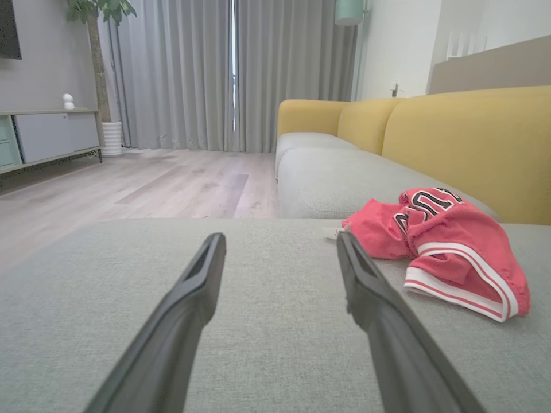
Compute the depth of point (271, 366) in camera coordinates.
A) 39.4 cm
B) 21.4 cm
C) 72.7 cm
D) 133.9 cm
B)

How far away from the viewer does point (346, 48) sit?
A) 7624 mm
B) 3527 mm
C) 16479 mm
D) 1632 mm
B)

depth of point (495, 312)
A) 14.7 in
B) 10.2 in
B)

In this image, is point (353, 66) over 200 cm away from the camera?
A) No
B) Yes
B)

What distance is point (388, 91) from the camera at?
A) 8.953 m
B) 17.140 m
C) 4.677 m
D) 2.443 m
D)

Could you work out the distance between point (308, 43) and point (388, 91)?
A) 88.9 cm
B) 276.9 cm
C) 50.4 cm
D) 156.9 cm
D)

